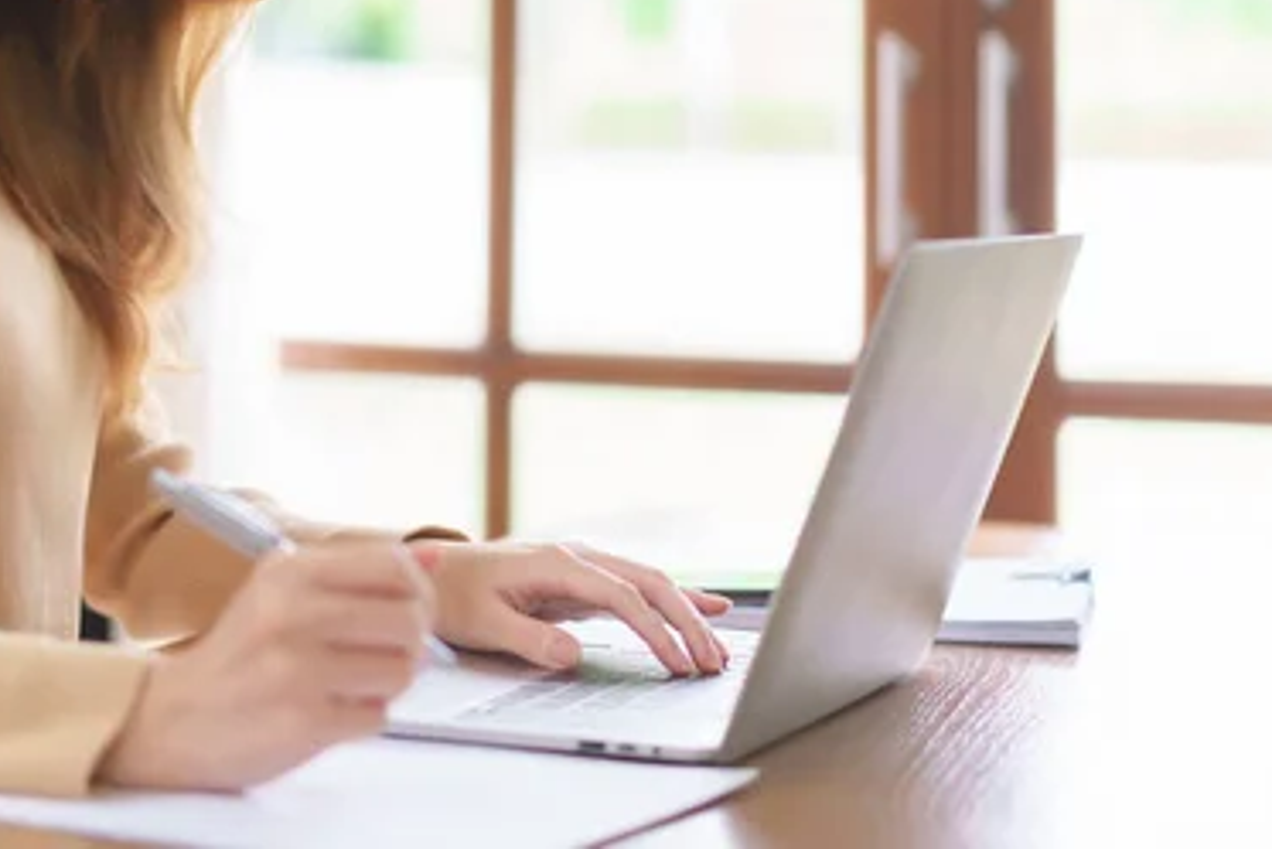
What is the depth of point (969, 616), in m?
1.49
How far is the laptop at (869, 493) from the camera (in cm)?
116.3
